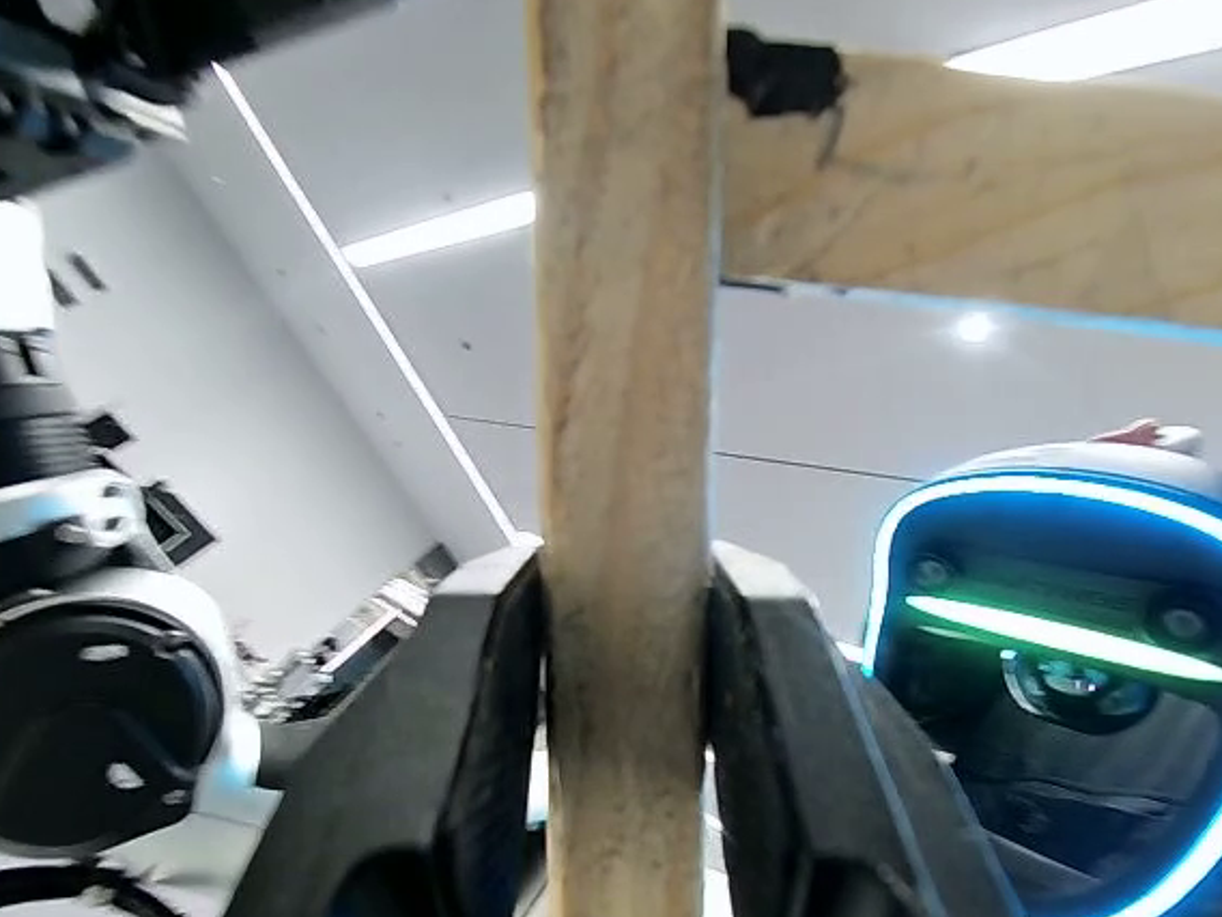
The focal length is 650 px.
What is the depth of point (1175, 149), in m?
0.078
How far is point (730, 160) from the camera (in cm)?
7.8
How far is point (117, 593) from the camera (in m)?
0.206
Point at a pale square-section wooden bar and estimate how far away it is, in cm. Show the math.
Pixel: (622, 259)
Opposite edges: (538, 449), (708, 449)
Size in pixels = 708 - 538 = 170 px
Physical size ~ 2.1 cm
Depth = focal length * physical size / size in pixels = 650 * 2.1 / 170 = 8.0 cm
